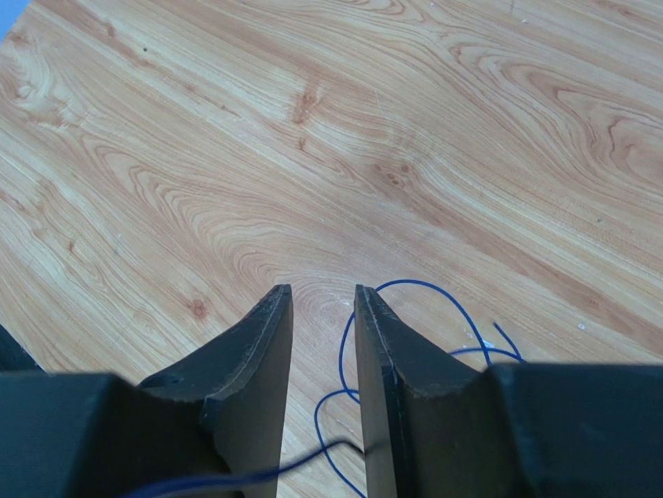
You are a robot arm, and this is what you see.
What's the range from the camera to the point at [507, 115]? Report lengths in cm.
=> 29.7 cm, roughly.
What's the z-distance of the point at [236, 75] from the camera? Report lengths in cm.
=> That's 35.5 cm.
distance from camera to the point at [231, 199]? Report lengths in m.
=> About 0.334 m from the camera.
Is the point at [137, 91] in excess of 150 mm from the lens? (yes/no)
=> yes
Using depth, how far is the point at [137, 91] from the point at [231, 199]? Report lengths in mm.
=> The distance is about 139 mm.
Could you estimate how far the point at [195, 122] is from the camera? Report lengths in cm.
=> It's about 35.5 cm away.
